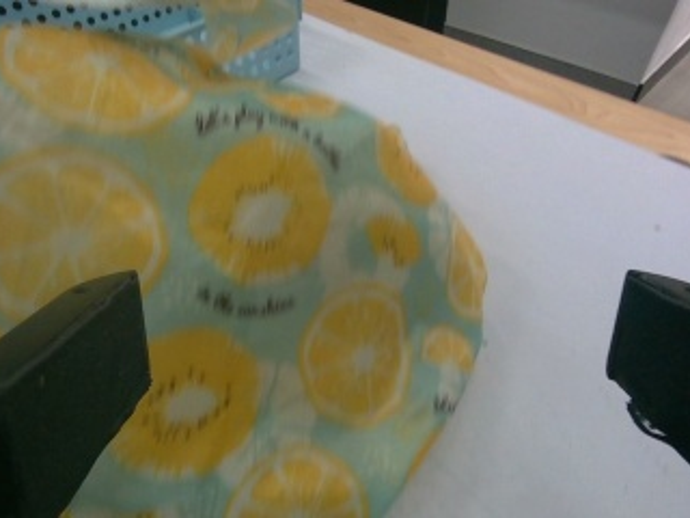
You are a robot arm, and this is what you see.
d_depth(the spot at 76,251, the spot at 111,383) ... 71 mm
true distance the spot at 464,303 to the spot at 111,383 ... 172 mm
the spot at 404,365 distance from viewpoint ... 199 mm
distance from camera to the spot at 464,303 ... 220 mm
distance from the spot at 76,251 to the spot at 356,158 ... 103 mm
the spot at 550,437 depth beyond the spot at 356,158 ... 39 mm
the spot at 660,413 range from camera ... 80 mm
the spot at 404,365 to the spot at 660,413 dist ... 123 mm
